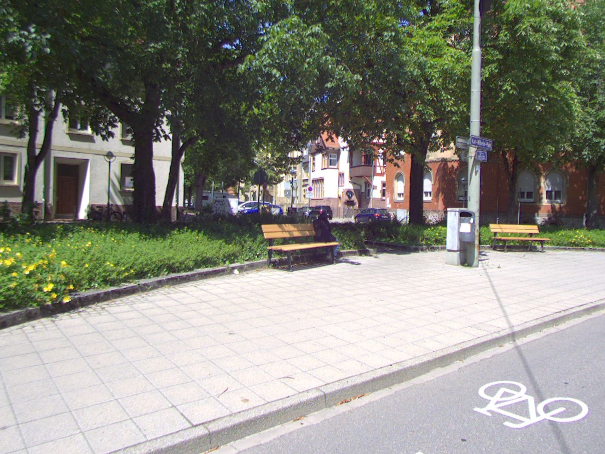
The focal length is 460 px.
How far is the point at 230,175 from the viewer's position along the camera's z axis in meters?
63.2

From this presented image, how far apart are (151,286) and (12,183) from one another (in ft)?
70.0

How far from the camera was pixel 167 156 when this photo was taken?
95.4 feet

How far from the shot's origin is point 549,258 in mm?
13058

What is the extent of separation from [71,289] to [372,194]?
42908 mm

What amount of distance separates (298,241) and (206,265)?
2.96 meters

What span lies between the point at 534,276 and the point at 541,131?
9188 mm

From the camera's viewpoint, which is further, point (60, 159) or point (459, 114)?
point (60, 159)

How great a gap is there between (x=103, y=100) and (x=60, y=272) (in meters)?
7.38

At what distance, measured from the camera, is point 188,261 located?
7503 mm

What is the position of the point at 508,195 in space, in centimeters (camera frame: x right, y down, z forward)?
(1608, -239, 3594)

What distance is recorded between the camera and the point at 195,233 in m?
8.77

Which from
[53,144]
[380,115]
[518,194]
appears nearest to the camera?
[380,115]

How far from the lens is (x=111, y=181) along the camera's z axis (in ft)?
88.5

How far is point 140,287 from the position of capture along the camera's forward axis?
6282 millimetres

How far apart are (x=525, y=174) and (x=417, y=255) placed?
28.2 metres

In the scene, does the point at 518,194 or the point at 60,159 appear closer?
the point at 60,159

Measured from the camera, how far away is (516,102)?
15764mm

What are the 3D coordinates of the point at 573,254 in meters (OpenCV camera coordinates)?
(8.34, 0.83, 14.21)

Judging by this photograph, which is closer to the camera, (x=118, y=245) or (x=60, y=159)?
(x=118, y=245)

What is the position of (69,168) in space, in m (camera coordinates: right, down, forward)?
(-14.13, -3.41, 27.49)

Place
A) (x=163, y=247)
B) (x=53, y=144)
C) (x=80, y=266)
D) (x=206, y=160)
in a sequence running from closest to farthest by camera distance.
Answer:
(x=80, y=266) → (x=163, y=247) → (x=53, y=144) → (x=206, y=160)

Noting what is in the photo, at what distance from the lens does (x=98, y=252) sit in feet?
20.9
